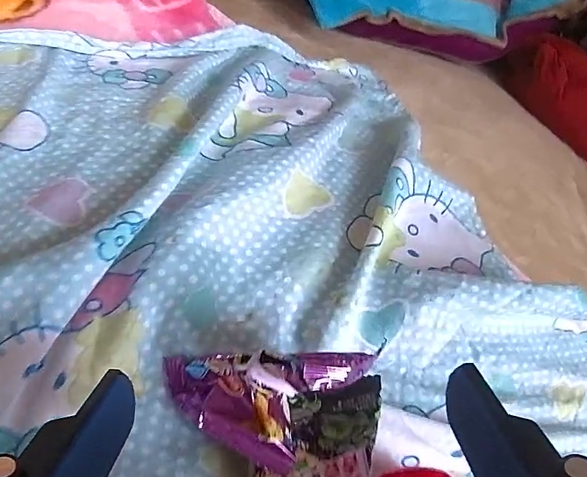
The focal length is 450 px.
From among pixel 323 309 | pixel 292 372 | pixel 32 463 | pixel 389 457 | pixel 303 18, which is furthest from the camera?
pixel 303 18

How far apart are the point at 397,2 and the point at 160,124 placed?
0.419 m

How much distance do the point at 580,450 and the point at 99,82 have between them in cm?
38.5

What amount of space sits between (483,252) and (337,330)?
138mm

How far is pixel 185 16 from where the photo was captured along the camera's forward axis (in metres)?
0.376

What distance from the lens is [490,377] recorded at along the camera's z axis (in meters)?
0.228

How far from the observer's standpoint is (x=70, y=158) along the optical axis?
224 mm

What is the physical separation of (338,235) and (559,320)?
0.164m

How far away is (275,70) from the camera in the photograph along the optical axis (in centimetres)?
35.9

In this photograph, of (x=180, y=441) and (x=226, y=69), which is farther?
(x=226, y=69)

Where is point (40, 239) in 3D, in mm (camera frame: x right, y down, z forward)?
(-115, -1, 183)

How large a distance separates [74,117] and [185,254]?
0.430 feet

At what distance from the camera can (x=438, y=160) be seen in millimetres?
396

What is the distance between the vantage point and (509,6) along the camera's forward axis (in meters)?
0.672

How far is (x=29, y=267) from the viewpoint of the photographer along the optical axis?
0.498 feet

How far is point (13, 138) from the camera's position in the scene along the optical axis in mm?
216

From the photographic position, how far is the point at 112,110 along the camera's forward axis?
0.262m

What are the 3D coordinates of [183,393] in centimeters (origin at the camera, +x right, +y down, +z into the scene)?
(-4.3, 6.0, 16.5)

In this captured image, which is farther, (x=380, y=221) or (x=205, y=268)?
(x=380, y=221)

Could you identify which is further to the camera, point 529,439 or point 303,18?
point 303,18

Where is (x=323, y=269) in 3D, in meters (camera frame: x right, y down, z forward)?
(0.015, 0.016, 0.232)

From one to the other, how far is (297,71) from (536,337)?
289mm

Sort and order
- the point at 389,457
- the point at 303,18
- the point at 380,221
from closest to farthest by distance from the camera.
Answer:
the point at 389,457 < the point at 380,221 < the point at 303,18
